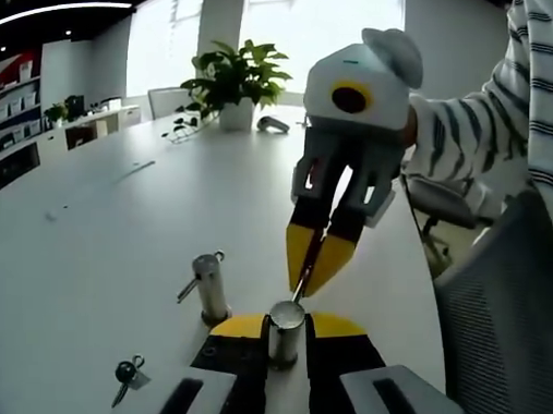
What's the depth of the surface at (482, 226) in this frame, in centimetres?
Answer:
approximately 171.1 centimetres
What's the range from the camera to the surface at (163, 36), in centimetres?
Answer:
approximately 246.5 centimetres
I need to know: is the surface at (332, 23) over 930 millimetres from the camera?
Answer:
yes
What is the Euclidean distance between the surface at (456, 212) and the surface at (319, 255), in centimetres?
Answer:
approximately 130.5 centimetres
